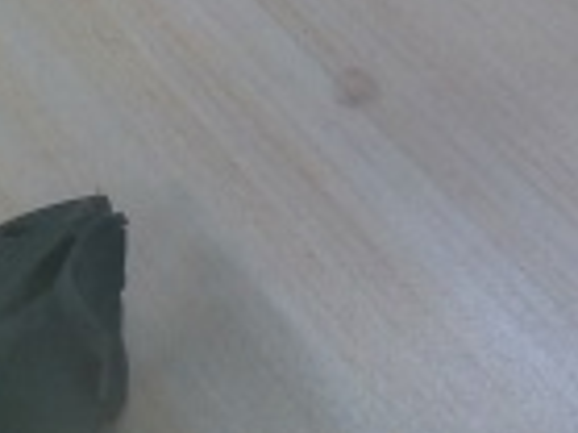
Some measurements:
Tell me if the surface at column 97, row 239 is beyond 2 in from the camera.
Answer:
Yes
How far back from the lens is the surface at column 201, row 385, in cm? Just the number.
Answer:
10.5
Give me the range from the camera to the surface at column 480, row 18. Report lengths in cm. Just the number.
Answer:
12.4
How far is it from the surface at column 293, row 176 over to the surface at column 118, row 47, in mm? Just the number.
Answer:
33
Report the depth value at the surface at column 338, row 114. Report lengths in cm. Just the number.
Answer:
11.9
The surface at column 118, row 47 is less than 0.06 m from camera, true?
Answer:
No
